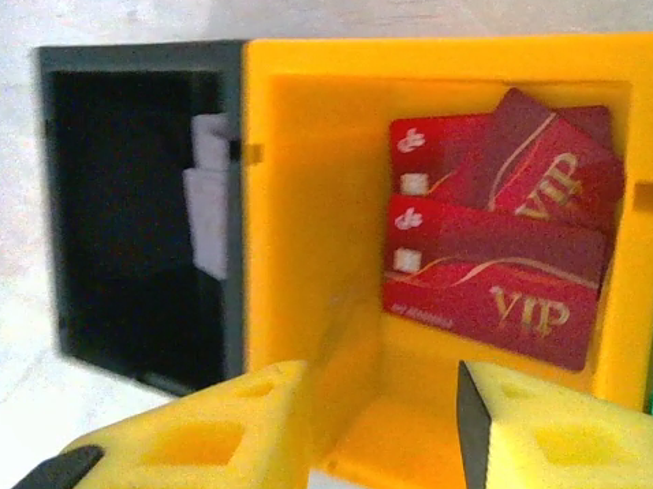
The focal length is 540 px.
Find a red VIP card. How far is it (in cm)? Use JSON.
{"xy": [510, 283], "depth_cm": 20.4}
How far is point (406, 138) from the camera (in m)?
0.220
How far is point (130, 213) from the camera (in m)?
0.264
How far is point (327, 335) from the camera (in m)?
0.206
